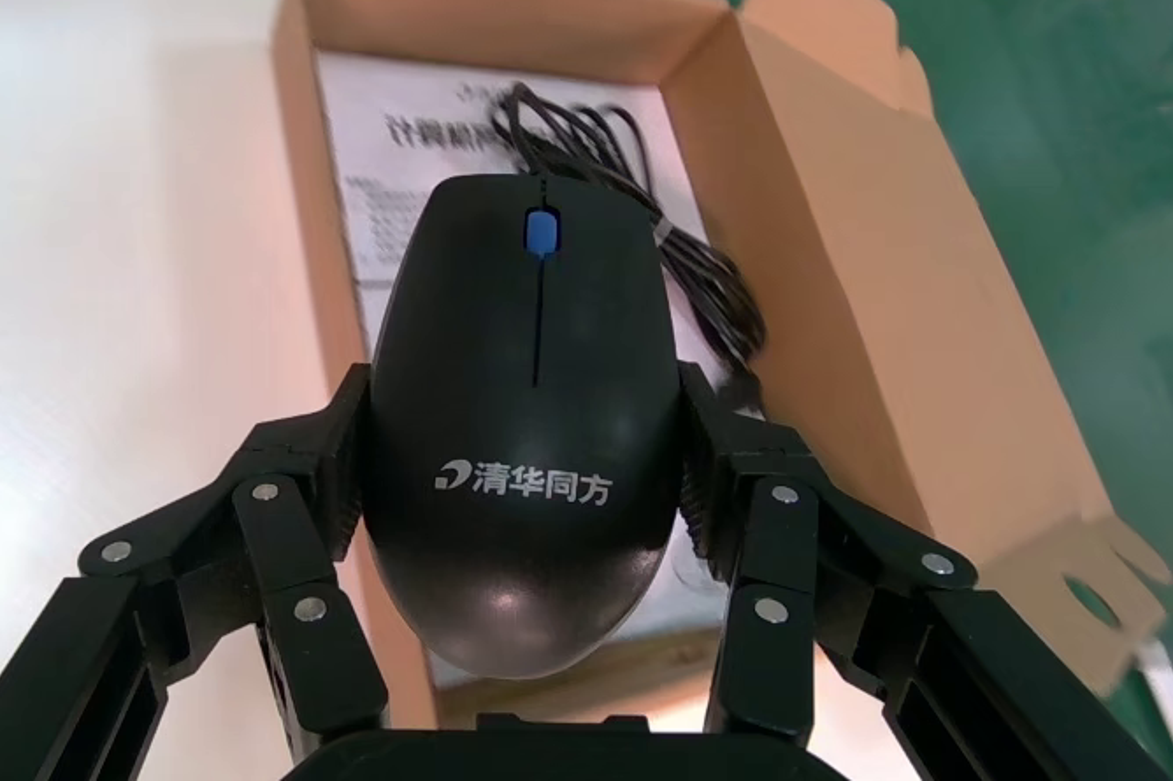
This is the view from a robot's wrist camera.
[request] the black mouse, width
[reply] roughly 5.4 cm
[request] Please tell me how long the black mouse is.
[reply] I'd guess 9.1 cm.
[request] Distance of the black mouse from the lens?
[reply] About 12.3 cm.
